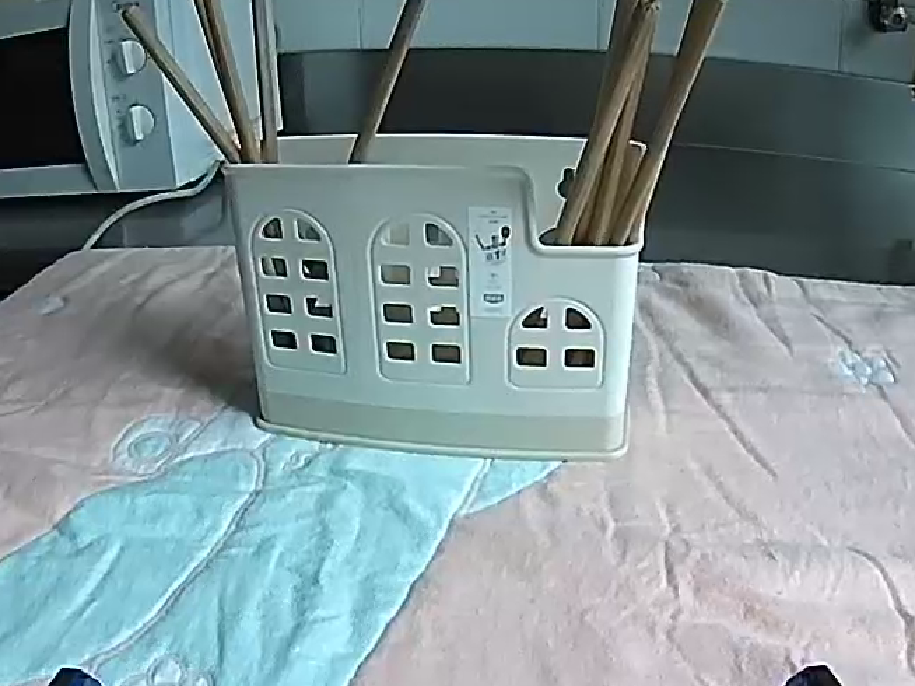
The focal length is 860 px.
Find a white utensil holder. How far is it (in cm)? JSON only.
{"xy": [412, 312], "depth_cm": 39.3}
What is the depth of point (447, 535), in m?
0.37
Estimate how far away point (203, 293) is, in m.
0.62
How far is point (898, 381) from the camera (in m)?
0.47
